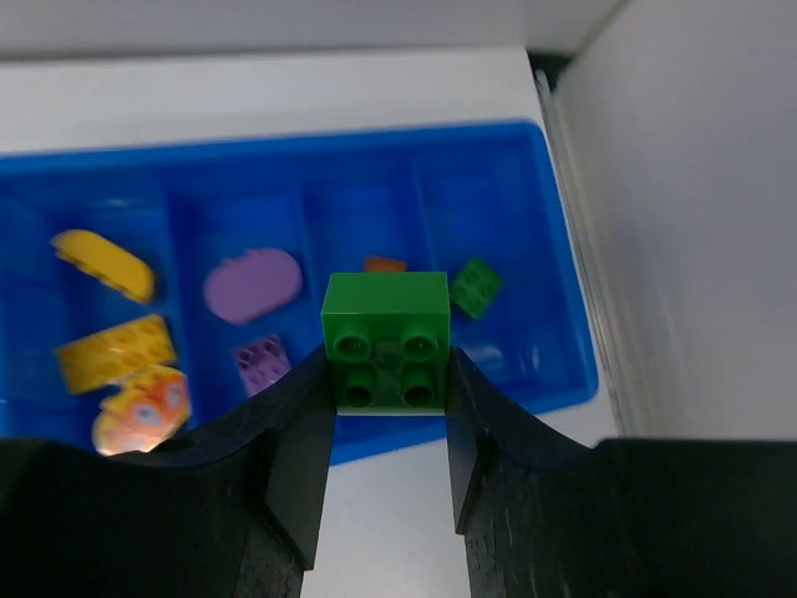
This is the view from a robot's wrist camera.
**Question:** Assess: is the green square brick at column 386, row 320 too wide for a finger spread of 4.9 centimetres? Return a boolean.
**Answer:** False

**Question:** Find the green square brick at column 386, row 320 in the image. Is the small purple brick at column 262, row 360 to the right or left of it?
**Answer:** Left.

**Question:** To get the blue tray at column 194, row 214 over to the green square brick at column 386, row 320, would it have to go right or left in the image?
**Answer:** Right.

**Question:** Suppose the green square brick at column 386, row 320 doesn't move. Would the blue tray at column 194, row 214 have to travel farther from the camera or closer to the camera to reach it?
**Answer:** Closer.

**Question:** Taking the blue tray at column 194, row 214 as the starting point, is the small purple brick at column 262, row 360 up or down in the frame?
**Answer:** Down.

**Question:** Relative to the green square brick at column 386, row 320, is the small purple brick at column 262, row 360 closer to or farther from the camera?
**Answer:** Farther.

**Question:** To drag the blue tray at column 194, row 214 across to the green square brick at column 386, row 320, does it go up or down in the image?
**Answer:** Down.

